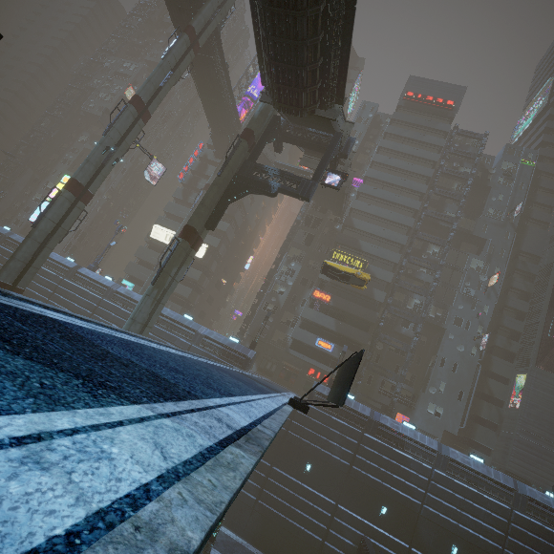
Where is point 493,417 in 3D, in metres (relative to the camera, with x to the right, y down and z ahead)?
(26.83, 17.56, 38.59)

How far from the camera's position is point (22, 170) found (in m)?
58.7

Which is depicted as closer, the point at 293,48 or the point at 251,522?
the point at 293,48

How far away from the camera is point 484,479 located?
25.2 m

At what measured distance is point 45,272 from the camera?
3523 centimetres

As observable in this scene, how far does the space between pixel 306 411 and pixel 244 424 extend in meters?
7.64

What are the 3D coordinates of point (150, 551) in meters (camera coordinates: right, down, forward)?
(-0.44, 0.96, 1.04)

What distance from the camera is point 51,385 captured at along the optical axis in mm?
2077

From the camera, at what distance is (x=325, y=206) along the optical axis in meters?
46.7

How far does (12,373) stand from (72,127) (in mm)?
80781

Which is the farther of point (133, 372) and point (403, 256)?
point (403, 256)

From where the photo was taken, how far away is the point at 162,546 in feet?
3.57

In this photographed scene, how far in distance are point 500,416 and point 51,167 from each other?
8638 centimetres

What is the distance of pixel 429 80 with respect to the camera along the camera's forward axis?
52.8 metres

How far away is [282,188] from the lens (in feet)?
73.8

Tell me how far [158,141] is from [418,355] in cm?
6618

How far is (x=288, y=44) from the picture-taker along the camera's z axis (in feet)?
52.8

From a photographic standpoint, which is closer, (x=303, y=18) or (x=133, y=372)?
(x=133, y=372)

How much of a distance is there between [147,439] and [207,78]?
148 feet

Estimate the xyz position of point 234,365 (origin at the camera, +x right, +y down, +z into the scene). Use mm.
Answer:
(-4245, 8817, 30056)

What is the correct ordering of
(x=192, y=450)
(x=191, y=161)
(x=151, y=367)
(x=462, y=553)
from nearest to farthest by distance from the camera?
(x=192, y=450) → (x=151, y=367) → (x=462, y=553) → (x=191, y=161)

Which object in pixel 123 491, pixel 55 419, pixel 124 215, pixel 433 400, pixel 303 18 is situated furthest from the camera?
pixel 124 215

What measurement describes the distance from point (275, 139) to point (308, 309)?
863 inches
